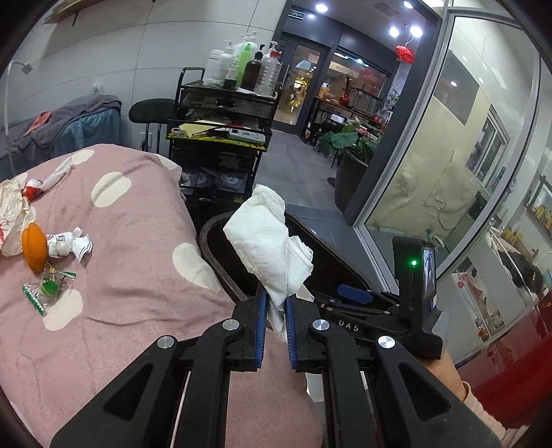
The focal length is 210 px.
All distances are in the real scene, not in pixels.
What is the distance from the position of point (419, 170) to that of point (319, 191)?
1.192 meters

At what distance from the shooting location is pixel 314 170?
111.38 inches

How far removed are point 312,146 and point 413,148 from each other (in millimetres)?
2814

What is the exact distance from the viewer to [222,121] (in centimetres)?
65.7

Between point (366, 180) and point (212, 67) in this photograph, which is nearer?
point (212, 67)

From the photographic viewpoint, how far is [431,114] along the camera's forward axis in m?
1.009

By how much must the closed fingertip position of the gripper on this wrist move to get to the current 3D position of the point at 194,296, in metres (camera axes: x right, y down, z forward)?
(-0.070, 0.020, 0.032)

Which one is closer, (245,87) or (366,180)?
(245,87)

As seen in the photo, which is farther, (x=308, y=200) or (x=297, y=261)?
(x=308, y=200)

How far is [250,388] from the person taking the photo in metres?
0.128

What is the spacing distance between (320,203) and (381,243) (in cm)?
83.0

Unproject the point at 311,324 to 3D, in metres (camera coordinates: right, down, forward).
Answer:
(0.013, 0.037, 0.077)

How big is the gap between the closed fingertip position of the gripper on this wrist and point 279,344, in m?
0.097

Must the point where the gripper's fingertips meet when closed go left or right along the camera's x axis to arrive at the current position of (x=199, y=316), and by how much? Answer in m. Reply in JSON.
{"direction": "left", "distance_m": 0.061}

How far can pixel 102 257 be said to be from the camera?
0.183 meters

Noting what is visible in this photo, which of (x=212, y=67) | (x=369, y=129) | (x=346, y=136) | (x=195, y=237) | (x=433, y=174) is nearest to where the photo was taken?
(x=195, y=237)

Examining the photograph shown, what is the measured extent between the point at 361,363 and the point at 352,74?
4857 mm

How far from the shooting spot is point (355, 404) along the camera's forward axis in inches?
1.54

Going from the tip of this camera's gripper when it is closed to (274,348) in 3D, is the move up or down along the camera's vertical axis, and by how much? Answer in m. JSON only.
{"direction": "down", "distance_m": 0.077}

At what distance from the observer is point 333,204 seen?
2204 mm

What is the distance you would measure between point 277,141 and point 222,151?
117.71 inches

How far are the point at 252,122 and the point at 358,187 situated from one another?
3.836ft

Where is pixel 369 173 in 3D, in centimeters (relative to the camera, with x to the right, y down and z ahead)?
(70.5, -43.9, 146.7)

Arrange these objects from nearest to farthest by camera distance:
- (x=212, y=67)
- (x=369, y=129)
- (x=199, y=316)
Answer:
(x=199, y=316), (x=212, y=67), (x=369, y=129)

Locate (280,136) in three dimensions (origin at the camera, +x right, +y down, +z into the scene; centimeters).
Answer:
(6.7, -181.7, 376.4)

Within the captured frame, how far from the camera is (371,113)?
369.9 centimetres

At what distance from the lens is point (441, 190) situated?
1497 millimetres
